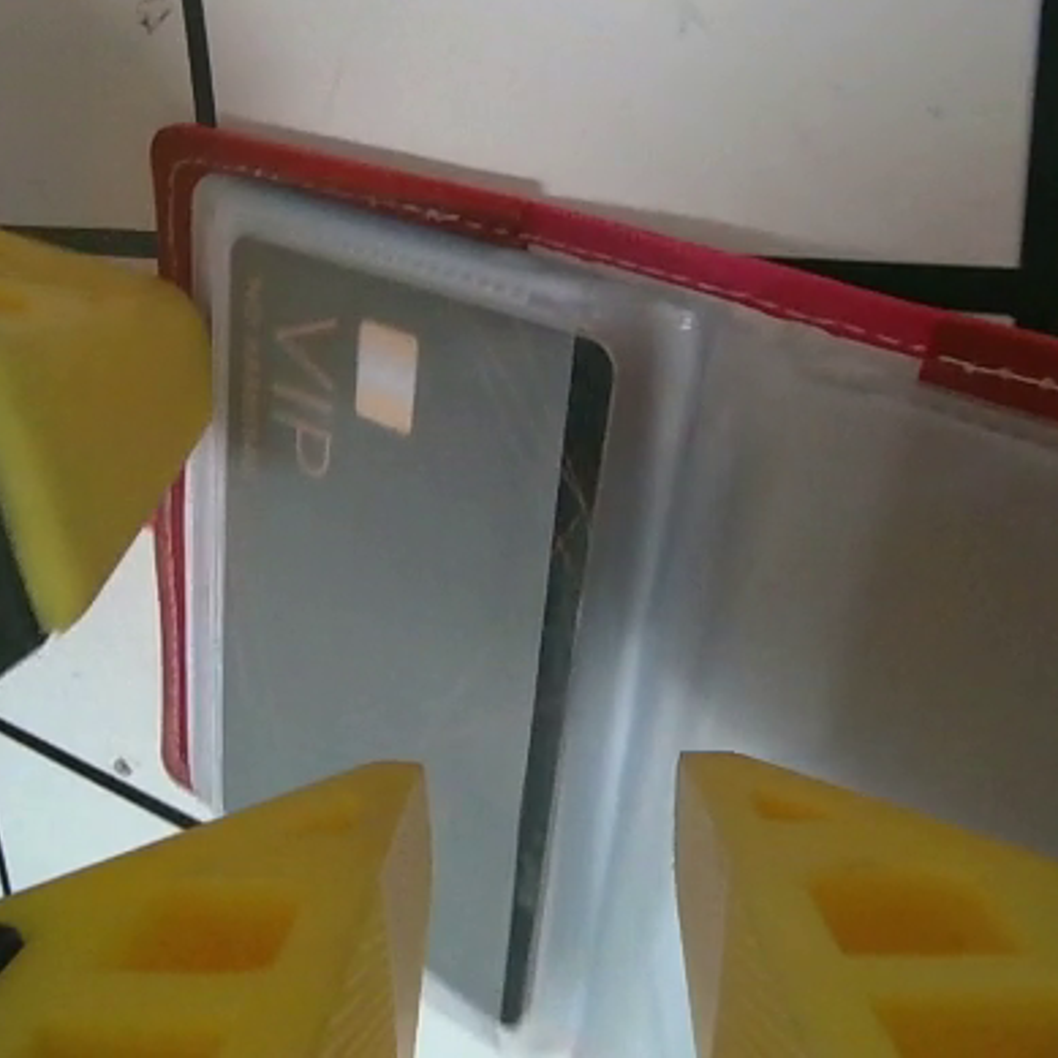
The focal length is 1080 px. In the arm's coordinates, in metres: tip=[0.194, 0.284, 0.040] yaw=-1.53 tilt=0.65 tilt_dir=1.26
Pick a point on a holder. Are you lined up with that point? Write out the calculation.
Holder: pixel (746, 273)
Where the gripper would land, going straight down: (677, 702)
Offset right in the image ≈ 0.006 m
Offset up in the image ≈ 0.045 m
Image right, in the arm's axes = (cos(yaw), sin(yaw)) = (cos(-1.53), sin(-1.53)) = (0.041, -0.999)
Image up, in the arm's axes = (-sin(yaw), cos(yaw)) = (0.999, 0.041)
Move = offset right * image right + offset up * image up = 0.006 * (0.041, -0.999) + 0.045 * (0.999, 0.041) = (0.045, -0.004) m
New position = tip + move = (0.194, 0.284) + (0.045, -0.004) = (0.239, 0.280) m
Length of the move = sqrt(0.045^2 + (-0.004)^2) = 0.045 m
Lined up (within 0.02 m)? 0.045 >= 0.02, so no
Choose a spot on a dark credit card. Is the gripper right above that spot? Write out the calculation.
Dark credit card: pixel (379, 572)
Where the gripper would land, going straight down: (677, 702)
Offset right in the image ≈ -0.039 m
Offset up in the image ≈ 0.008 m
Image right, in the arm's axes = (cos(yaw), sin(yaw)) = (cos(-1.53), sin(-1.53)) = (0.041, -0.999)
Image up, in the arm's axes = (-sin(yaw), cos(yaw)) = (0.999, 0.041)
Move = offset right * image right + offset up * image up = -0.039 * (0.041, -0.999) + 0.008 * (0.999, 0.041) = (0.006, 0.039) m
New position = tip + move = (0.194, 0.284) + (0.006, 0.039) = (0.200, 0.323) m
Length of the move = sqrt(0.006^2 + 0.039^2) = 0.039 m
Lined up (within 0.02 m)? 0.039 >= 0.02, so no
